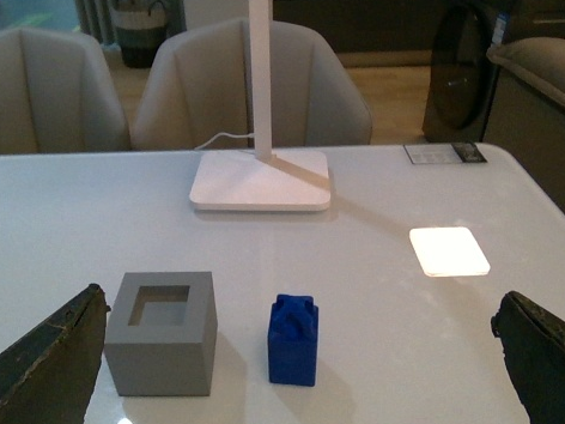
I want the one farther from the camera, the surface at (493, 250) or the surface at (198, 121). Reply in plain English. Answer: The surface at (198, 121) is farther.
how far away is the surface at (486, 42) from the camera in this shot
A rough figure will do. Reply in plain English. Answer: About 1.75 metres.
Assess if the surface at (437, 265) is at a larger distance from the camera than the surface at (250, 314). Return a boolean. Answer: true
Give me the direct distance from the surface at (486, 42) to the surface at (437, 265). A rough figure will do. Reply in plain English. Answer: About 1.43 metres, straight-line.
